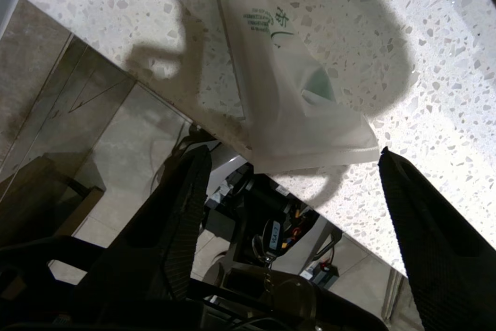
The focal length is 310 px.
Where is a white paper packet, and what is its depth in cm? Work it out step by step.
Location: (309, 133)
Edge pixels: (287, 18), (317, 166)
Span in pixels = √((317 - 287)² + (166 - 18)²) = 151 px
Actual span ≈ 6.8 cm
Depth = focal length × actual span / span in pixels = 310 × 6.8 / 151 = 14.0 cm
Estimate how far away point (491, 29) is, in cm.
14.2
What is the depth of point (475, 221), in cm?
20.0
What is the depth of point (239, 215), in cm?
102.0
